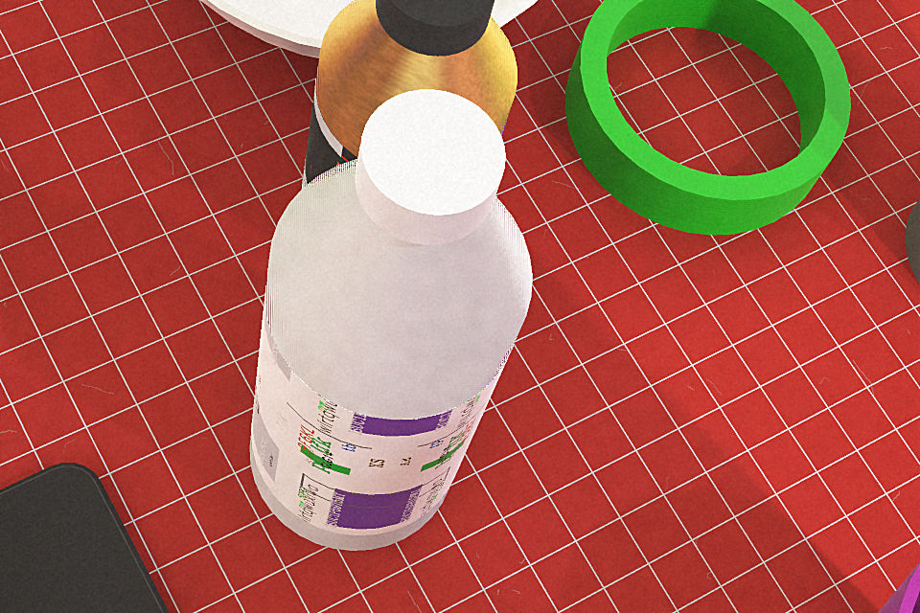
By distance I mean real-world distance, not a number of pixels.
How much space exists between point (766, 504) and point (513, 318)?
0.164 meters

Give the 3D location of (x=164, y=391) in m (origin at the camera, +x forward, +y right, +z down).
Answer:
(0.483, -0.089, 0.026)

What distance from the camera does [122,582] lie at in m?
0.448

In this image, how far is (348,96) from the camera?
0.426 metres

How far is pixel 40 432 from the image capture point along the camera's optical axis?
0.471m

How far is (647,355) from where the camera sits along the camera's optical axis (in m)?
0.514

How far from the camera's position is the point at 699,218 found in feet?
1.731

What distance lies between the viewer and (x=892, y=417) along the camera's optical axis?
518 millimetres

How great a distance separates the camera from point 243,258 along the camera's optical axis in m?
0.506

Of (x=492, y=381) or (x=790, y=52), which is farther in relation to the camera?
(x=790, y=52)

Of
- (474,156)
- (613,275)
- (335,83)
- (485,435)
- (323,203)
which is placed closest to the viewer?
(474,156)

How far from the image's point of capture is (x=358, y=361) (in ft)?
1.174

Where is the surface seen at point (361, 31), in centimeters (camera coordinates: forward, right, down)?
(42.1, -2.6, -7.3)

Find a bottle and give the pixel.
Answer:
[386,325]

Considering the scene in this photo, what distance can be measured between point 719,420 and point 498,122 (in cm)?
13.4

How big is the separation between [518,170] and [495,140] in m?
0.206

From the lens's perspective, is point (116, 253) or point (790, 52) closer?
point (116, 253)

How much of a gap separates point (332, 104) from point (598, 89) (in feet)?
0.413
